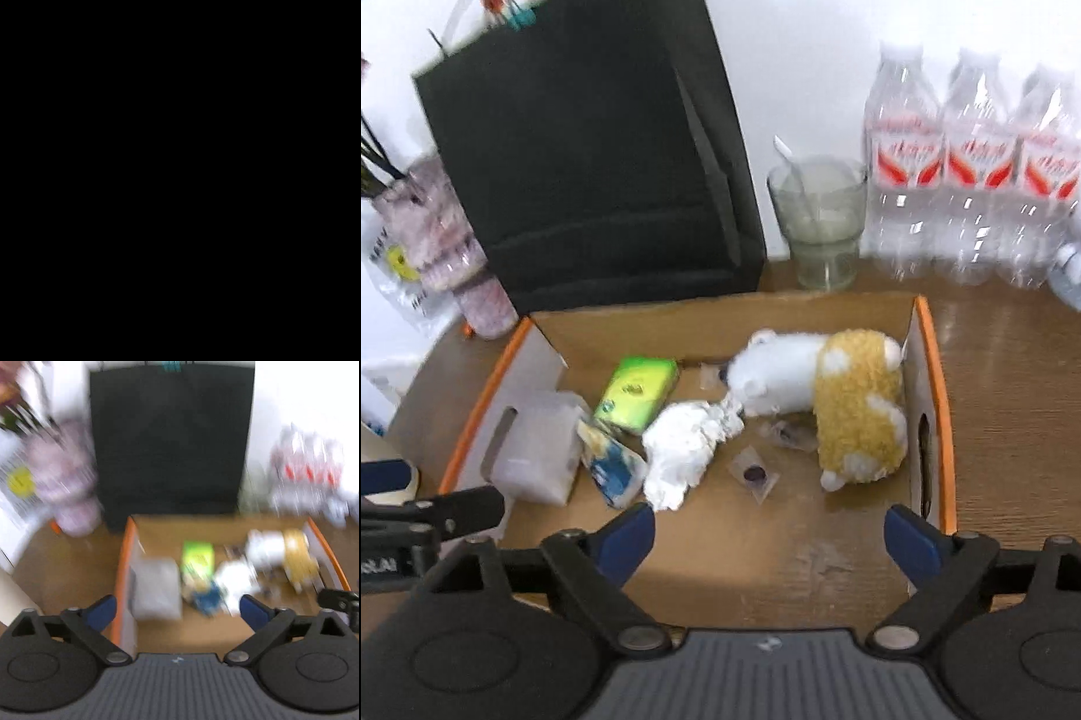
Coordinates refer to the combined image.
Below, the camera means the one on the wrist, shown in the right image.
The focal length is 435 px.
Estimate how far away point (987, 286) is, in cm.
37.5
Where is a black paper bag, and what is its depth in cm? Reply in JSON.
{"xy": [583, 163], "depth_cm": 26.8}
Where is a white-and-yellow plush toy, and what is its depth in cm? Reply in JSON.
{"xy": [828, 397], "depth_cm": 26.9}
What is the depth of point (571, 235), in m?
0.326
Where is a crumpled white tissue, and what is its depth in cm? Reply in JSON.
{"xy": [682, 449], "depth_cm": 28.5}
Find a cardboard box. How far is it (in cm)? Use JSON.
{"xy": [933, 362], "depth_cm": 24.1}
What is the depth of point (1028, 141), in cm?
25.4
